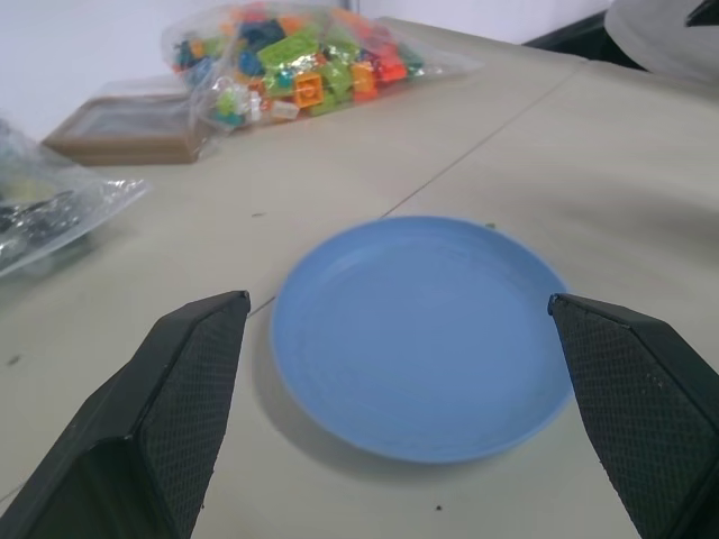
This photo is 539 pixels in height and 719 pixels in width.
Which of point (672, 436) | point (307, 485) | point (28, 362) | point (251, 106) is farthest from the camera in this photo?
point (251, 106)

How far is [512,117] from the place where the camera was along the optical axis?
52.9 centimetres

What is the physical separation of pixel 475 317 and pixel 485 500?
11.7cm

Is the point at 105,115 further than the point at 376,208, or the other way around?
the point at 105,115

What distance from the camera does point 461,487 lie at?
0.719 feet

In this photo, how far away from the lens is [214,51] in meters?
0.591

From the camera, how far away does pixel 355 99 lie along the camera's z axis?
0.577 meters

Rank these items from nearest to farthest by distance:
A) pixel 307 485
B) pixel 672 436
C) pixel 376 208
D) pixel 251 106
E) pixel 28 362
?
pixel 672 436
pixel 307 485
pixel 28 362
pixel 376 208
pixel 251 106

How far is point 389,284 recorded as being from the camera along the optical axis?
12.71 inches

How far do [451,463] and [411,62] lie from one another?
526 mm

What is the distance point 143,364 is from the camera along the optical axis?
0.222 feet

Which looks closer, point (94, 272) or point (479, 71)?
point (94, 272)

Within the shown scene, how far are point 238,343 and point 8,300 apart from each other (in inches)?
14.07

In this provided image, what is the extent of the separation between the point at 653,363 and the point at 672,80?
27.95 inches

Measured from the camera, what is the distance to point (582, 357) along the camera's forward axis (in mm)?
90

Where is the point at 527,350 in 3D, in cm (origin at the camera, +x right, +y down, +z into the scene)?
(10.2, 4.8, 27.1)

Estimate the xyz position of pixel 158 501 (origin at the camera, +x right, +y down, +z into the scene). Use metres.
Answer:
(-0.028, 0.033, 0.062)

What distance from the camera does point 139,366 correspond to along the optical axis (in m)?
0.067

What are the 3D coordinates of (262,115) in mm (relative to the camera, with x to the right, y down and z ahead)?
(-121, -194, 545)

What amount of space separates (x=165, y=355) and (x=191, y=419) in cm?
1.2

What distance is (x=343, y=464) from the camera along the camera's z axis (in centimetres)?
23.1

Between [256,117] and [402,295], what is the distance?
34.7 cm

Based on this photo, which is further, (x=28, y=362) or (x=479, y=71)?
(x=479, y=71)
